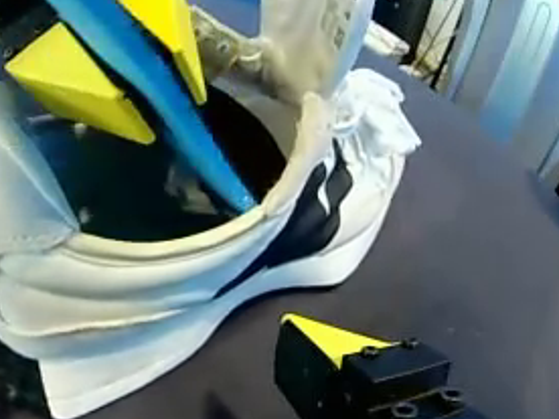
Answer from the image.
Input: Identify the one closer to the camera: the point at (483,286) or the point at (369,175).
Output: the point at (369,175)
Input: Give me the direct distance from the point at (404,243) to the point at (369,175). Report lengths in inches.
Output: 3.1 in
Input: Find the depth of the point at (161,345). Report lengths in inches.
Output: 6.3 in
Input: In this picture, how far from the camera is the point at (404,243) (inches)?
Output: 11.2 in
